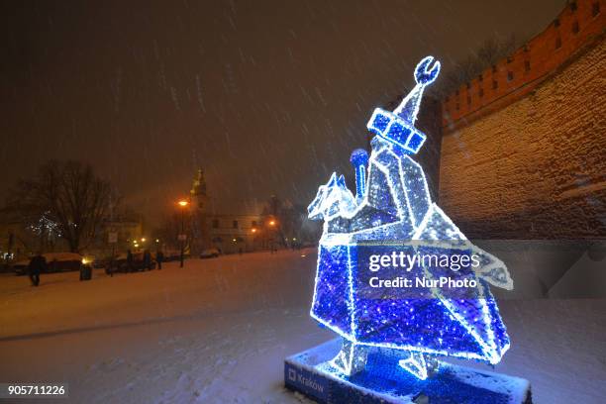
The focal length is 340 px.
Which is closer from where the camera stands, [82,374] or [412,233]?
[412,233]

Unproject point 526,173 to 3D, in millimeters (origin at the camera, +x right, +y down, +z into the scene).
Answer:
(7610, -962, 11617)

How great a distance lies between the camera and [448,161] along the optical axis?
615 inches

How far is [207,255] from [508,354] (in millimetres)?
33582

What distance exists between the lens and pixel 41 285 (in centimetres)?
1498

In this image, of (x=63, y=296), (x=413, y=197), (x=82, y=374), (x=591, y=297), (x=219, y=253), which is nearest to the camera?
(x=413, y=197)

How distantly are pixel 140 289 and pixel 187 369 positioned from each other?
9.19 meters

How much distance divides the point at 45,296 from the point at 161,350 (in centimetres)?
909

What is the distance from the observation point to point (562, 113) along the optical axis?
1021 cm

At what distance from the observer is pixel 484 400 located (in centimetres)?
291

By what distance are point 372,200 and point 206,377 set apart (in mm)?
3215

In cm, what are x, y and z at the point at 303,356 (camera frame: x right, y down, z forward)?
(1, 185, 406)

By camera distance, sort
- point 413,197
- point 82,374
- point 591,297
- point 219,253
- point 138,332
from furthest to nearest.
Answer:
1. point 219,253
2. point 591,297
3. point 138,332
4. point 82,374
5. point 413,197

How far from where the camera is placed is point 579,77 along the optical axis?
9586 mm

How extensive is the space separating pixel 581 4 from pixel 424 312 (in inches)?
434

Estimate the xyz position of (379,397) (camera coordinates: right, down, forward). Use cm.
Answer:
(67, 170, 296)

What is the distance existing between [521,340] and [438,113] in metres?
12.8

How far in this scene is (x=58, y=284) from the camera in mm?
15250

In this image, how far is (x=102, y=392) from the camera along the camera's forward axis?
159 inches

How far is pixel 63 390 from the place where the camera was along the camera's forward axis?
413cm

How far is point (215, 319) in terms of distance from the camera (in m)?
7.55

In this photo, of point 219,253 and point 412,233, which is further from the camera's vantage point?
point 219,253
